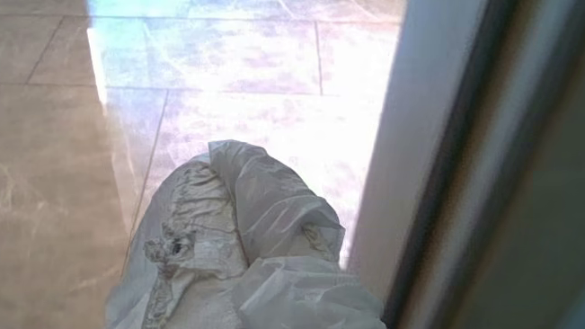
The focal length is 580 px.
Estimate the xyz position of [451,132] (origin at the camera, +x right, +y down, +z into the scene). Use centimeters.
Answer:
(10.7, -2.1, 43.1)

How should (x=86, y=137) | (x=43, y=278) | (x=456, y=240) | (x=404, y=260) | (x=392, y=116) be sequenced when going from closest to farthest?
(x=456, y=240)
(x=404, y=260)
(x=392, y=116)
(x=43, y=278)
(x=86, y=137)

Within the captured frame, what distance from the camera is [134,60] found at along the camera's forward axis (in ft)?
5.510

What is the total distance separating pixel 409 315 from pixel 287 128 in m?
0.991

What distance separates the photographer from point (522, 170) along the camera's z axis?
369 millimetres

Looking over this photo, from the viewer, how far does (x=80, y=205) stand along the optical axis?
3.989ft

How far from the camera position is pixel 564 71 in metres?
0.328

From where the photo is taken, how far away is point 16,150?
4.401 ft

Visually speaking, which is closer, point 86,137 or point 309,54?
point 86,137

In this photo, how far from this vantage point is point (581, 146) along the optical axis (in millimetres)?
351

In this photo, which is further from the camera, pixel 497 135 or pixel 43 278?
pixel 43 278

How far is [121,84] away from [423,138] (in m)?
1.265

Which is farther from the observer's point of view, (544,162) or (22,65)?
(22,65)

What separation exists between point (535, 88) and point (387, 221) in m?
0.254

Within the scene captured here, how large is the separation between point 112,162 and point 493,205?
1.094m

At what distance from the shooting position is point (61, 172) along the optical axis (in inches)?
50.88

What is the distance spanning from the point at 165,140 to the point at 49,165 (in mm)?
286

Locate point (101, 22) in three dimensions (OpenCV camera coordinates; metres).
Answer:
(-0.625, -0.463, 1.850)

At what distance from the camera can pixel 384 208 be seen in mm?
594

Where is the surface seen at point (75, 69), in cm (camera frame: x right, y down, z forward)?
(-62.8, -27.6, 162.6)

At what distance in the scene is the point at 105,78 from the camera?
1603 mm

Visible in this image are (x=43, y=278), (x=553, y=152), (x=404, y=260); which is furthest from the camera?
(x=43, y=278)

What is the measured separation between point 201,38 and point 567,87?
5.155 feet
